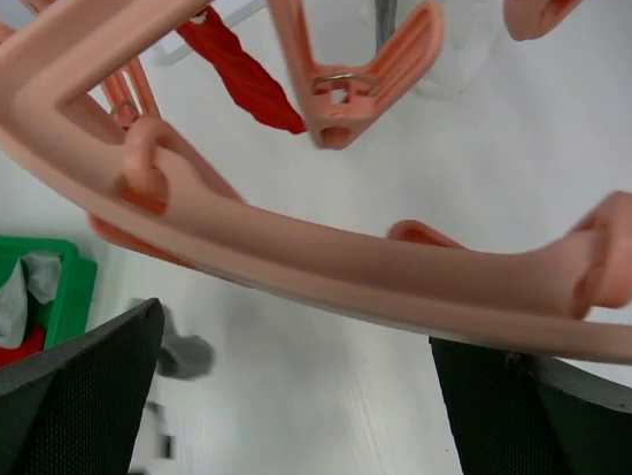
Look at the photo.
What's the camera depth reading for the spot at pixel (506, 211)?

453 mm

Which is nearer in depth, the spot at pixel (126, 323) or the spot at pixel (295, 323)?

The spot at pixel (126, 323)

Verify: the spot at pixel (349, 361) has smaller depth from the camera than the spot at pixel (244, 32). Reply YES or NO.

YES

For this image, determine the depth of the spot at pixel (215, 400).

474 mm

